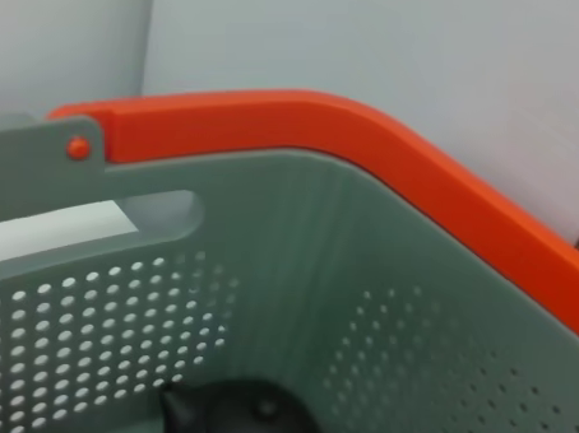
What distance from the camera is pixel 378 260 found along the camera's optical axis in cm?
34.6

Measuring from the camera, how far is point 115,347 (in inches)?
13.97

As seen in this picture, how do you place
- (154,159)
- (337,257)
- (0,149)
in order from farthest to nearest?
(337,257)
(154,159)
(0,149)

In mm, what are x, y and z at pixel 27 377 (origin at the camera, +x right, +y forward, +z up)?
(-113, 331, -70)

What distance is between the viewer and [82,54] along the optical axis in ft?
2.06

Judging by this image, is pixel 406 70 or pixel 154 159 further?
pixel 406 70

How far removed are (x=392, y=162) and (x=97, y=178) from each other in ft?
0.40

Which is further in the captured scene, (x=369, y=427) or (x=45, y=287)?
(x=369, y=427)

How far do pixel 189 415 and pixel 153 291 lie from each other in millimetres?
65

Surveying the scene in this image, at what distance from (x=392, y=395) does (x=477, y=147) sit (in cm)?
12.1

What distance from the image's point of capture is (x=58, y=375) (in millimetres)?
342

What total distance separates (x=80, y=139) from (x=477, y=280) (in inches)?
6.36

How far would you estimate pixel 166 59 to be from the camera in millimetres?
603

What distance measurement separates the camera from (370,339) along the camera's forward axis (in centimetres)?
36.2

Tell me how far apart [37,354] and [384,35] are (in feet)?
0.73

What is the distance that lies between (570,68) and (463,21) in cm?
5.9

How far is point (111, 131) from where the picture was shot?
0.28 metres

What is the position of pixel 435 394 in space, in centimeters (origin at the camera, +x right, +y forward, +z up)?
(6.4, 34.0, -7.8)

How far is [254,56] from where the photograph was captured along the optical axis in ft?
1.61

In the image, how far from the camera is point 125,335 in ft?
1.17

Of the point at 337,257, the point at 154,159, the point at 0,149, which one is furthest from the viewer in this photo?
the point at 337,257

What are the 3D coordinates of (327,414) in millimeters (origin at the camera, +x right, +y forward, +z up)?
(19, 397, -103)
